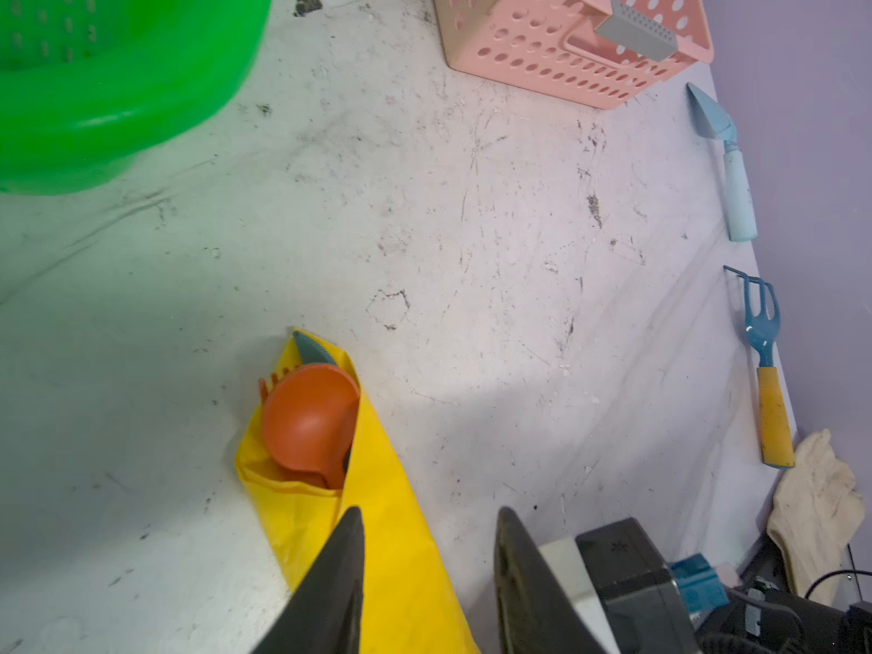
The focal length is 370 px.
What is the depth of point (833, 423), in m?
0.51
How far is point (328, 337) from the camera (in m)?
0.18
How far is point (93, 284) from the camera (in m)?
0.14
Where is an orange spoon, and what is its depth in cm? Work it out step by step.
Pixel: (312, 404)
Edge pixels: (262, 412), (354, 431)
Size in pixels = √((354 − 262)² + (431 − 412)²) = 94 px
Physical size ≈ 3.7 cm
Distance from the camera = focal length × physical size ÷ size in pixels = 370 × 3.7 ÷ 94 = 14.6 cm
